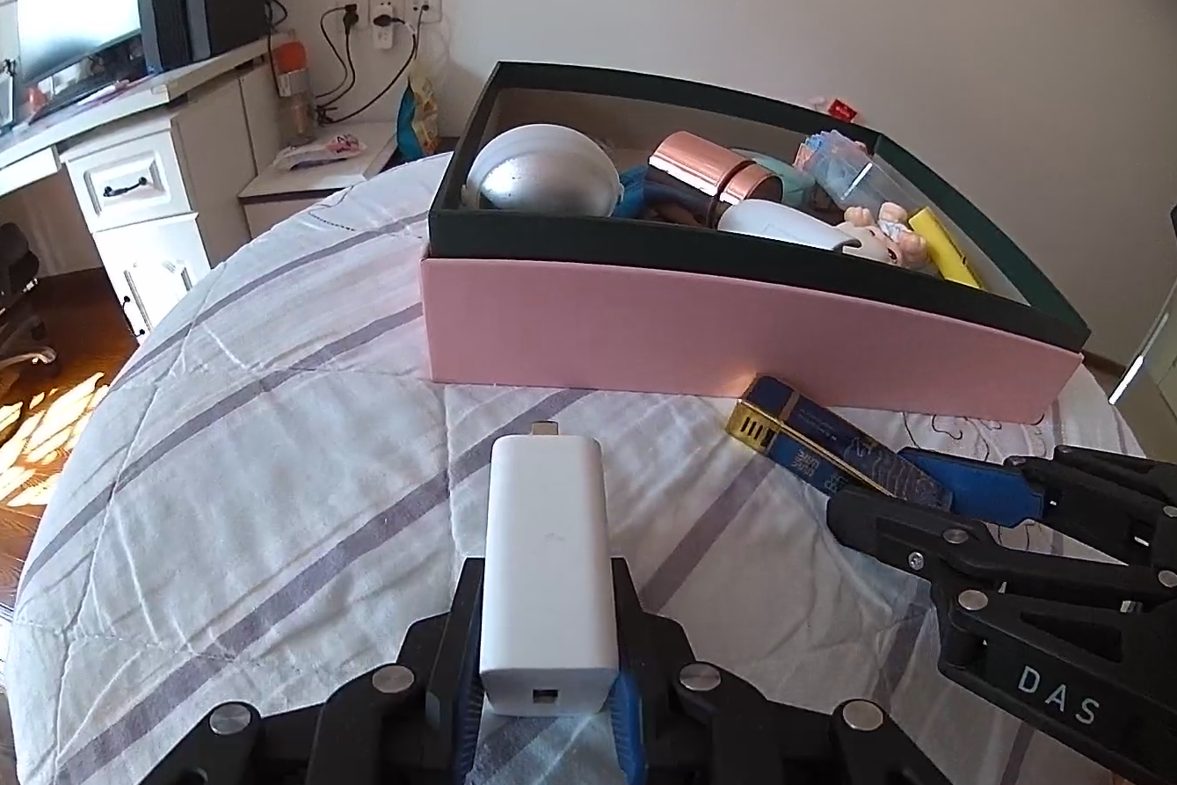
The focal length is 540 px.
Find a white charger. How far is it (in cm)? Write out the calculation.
Pixel: (546, 570)
Opposite edges: (484, 569), (611, 569)
Apparent size = 611 − 484 = 127 px
Actual size ≈ 2.2 cm
Distance = focal length × actual size ÷ apparent size = 540 × 2.2 ÷ 127 = 9.4 cm
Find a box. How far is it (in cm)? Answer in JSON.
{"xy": [729, 329], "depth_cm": 15.4}
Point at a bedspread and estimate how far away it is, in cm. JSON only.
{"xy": [245, 474], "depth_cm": 13.8}
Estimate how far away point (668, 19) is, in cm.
96.5
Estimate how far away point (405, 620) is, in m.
0.116
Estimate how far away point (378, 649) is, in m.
0.111
